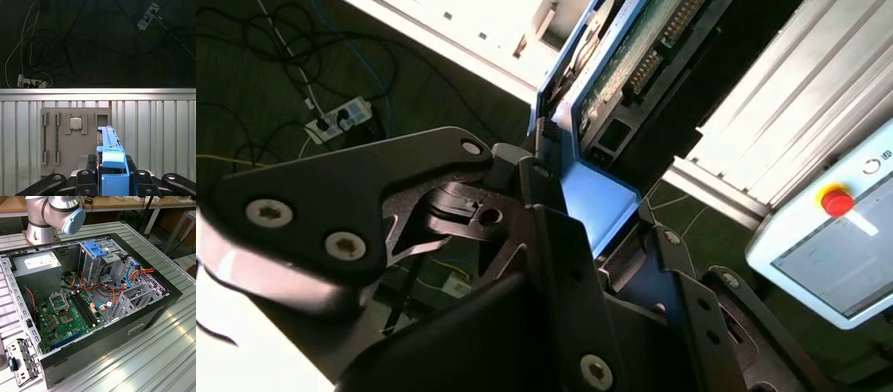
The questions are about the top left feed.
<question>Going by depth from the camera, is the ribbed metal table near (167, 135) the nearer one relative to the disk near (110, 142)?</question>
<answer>No.</answer>
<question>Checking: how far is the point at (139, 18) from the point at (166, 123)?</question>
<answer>1122 millimeters.</answer>
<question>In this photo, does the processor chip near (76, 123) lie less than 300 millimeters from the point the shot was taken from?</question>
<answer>No.</answer>
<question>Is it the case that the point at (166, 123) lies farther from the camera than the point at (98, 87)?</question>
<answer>No.</answer>
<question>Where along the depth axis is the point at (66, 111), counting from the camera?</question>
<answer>469 millimeters.</answer>
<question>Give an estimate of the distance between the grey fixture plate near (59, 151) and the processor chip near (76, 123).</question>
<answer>97 millimeters.</answer>
